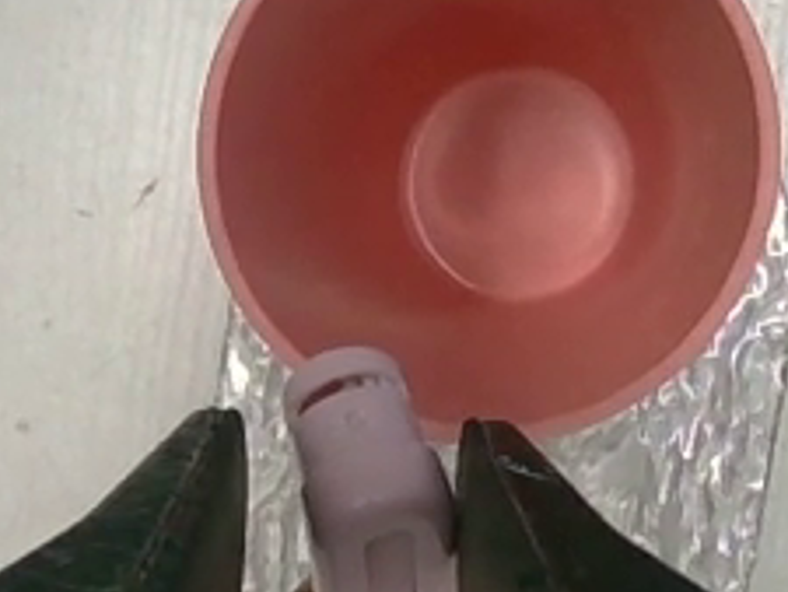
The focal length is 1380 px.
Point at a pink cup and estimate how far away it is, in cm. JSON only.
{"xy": [492, 127], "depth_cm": 28.8}
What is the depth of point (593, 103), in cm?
28.4
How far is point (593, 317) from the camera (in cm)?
24.9
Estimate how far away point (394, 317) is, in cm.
24.2
